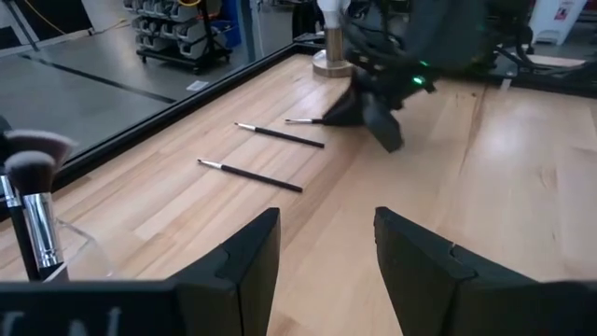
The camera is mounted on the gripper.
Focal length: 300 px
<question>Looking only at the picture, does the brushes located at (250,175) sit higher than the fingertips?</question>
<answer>yes</answer>
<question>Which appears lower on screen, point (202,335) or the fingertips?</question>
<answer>point (202,335)</answer>
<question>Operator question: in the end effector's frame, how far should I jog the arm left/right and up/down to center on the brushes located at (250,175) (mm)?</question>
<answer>69 to the left, then 68 down</answer>
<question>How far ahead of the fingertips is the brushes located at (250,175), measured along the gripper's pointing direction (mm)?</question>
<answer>228</answer>
